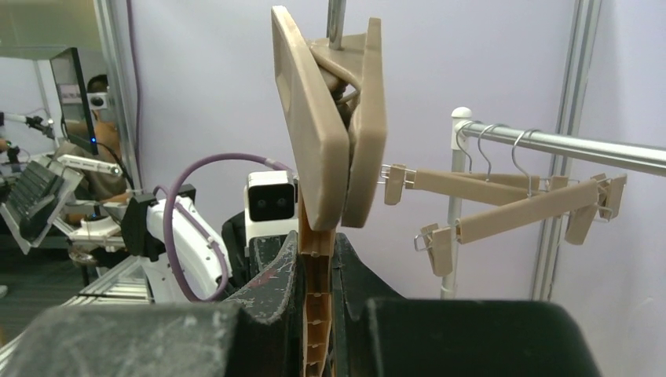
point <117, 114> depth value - 808 mm
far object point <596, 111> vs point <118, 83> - point <118, 83>
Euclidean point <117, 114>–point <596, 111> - 1059 mm
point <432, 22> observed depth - 714 mm
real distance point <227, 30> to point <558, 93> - 741 mm
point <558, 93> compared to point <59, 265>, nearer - point <558, 93>
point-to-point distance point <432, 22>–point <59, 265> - 3373 mm
